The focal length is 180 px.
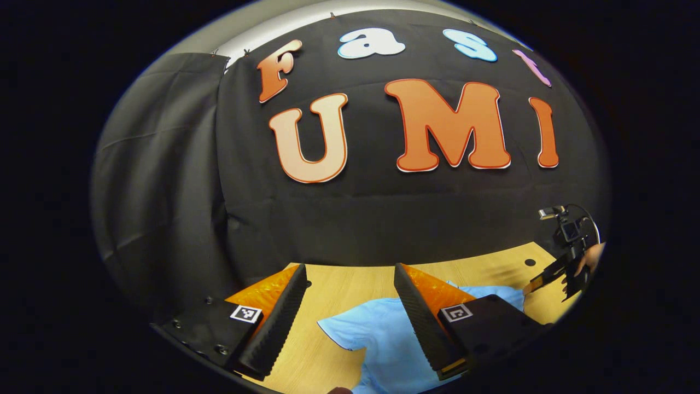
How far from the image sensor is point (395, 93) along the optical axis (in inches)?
16.10

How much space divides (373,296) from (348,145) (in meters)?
0.52

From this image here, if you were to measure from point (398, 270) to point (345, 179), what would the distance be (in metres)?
0.42

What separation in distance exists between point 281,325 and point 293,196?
1.821 feet

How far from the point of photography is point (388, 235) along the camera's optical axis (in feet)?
1.84

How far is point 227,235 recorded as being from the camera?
63.0 cm

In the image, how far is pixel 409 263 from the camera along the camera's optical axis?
22.82 inches

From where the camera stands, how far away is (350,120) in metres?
0.47

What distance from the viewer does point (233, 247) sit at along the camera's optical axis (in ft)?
2.14

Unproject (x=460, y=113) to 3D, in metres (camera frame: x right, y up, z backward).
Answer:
(0.314, 0.280, -0.367)

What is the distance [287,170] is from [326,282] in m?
0.46

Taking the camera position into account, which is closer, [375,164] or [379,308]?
[379,308]

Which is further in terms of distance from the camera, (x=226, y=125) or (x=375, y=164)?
(x=226, y=125)

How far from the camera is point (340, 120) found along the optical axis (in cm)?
47.7

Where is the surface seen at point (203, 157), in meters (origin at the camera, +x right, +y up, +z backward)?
(-0.641, 0.209, -0.539)

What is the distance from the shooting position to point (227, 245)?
616 millimetres

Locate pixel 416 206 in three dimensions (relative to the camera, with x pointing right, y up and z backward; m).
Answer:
(0.206, -0.022, -0.511)

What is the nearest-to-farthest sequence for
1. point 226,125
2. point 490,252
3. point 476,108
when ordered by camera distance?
1. point 476,108
2. point 490,252
3. point 226,125

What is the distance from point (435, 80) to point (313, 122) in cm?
42.4

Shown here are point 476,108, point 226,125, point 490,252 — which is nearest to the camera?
point 476,108

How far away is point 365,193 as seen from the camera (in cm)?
53.3

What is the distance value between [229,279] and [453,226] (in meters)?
0.94
